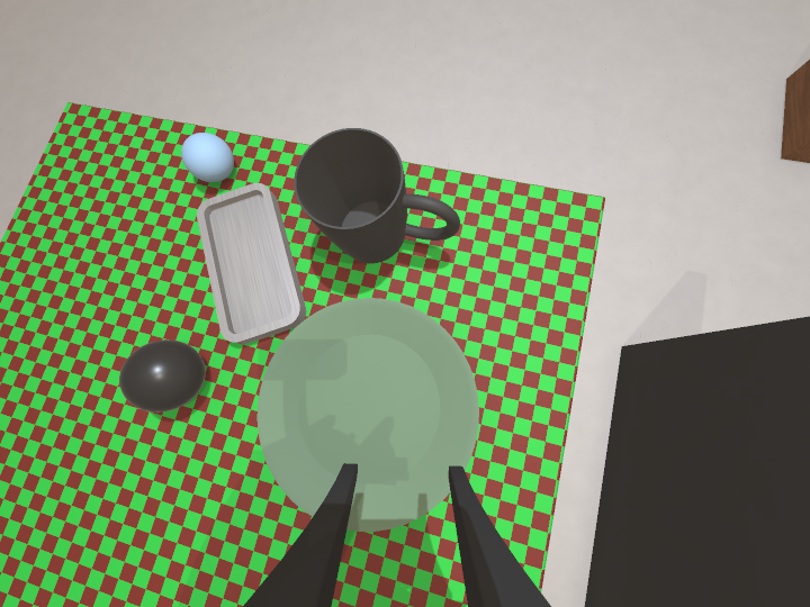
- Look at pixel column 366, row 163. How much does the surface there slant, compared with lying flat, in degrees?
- around 87°
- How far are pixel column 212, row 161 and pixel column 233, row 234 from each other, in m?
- around 0.065 m
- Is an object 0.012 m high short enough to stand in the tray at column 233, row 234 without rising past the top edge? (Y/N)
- N
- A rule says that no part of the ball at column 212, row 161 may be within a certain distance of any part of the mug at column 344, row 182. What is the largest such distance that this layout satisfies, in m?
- around 0.112 m
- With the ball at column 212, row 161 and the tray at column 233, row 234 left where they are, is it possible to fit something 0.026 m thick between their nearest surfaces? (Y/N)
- N
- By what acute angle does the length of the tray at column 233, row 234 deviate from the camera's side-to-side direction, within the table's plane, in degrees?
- around 72°
